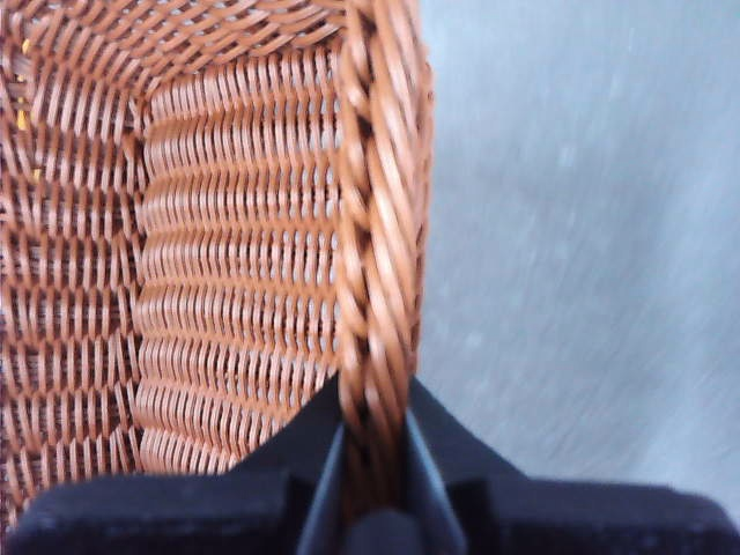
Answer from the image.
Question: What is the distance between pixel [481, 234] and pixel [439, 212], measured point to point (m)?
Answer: 0.041 m

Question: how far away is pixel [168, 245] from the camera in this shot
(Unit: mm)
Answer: 226 mm

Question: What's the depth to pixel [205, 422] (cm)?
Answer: 20.2 cm

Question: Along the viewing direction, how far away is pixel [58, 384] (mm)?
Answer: 216 mm

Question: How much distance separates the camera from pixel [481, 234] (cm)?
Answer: 43.0 cm

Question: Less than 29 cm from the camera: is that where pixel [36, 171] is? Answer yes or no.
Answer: yes

